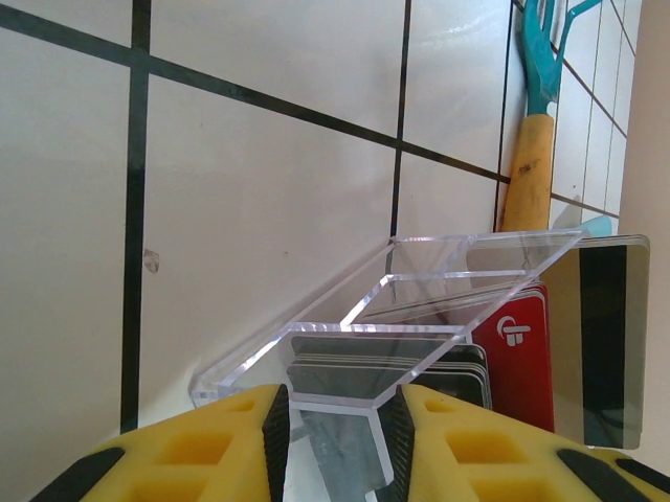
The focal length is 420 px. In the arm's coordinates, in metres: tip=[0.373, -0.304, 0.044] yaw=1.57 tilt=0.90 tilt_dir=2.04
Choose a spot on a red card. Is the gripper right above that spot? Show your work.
Red card: at (518, 350)
Spot straight below the gripper: (339, 404)
Offset right in the image ≈ 0.054 m
Offset up in the image ≈ 0.003 m
Image right, in the arm's axes = (cos(yaw), sin(yaw)) = (cos(1.57), sin(1.57)) = (0.001, 1.000)
Image up, in the arm's axes = (-sin(yaw), cos(yaw)) = (-1.000, 0.001)
Move = offset right × image right + offset up × image up = 0.054 × (0.001, 1.000) + 0.003 × (-1.000, 0.001) = (-0.003, 0.054) m
Target = tip + move = (0.373, -0.304) + (-0.003, 0.054) = (0.370, -0.250) m
Length of the move = √((-0.003)² + 0.054²) = 0.054 m
Lined up (within 0.02 m)? 0.054 ≥ 0.02, so no
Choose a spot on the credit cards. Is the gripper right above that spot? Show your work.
Credit cards: at (377, 366)
Spot straight below the gripper: (339, 404)
Offset right in the image ≈ 0.014 m
Offset up in the image ≈ 0.005 m
Image right, in the arm's axes = (cos(yaw), sin(yaw)) = (cos(1.57), sin(1.57)) = (0.001, 1.000)
Image up, in the arm's axes = (-sin(yaw), cos(yaw)) = (-1.000, 0.001)
Move = offset right × image right + offset up × image up = 0.014 × (0.001, 1.000) + 0.005 × (-1.000, 0.001) = (-0.005, 0.014) m
Target = tip + move = (0.373, -0.304) + (-0.005, 0.014) = (0.368, -0.290) m
Length of the move = √((-0.005)² + 0.014²) = 0.015 m
Lined up (within 0.02 m)? 0.015 < 0.02, so yes
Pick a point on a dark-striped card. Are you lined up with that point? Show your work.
Dark-striped card: at (607, 335)
Spot straight below the gripper: (339, 404)
Offset right in the image ≈ 0.094 m
Offset up in the image ≈ 0.002 m
Image right, in the arm's axes = (cos(yaw), sin(yaw)) = (cos(1.57), sin(1.57)) = (0.001, 1.000)
Image up, in the arm's axes = (-sin(yaw), cos(yaw)) = (-1.000, 0.001)
Move = offset right × image right + offset up × image up = 0.094 × (0.001, 1.000) + 0.002 × (-1.000, 0.001) = (-0.002, 0.094) m
Target = tip + move = (0.373, -0.304) + (-0.002, 0.094) = (0.371, -0.210) m
Length of the move = √((-0.002)² + 0.094²) = 0.094 m
Lined up (within 0.02 m)? 0.094 ≥ 0.02, so no
